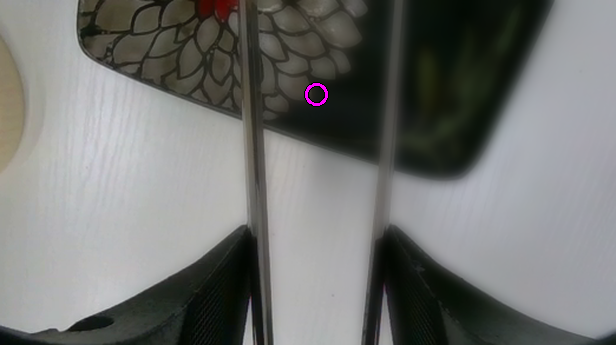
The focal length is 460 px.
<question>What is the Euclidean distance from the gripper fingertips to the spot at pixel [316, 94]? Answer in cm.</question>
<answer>8.8cm.</answer>
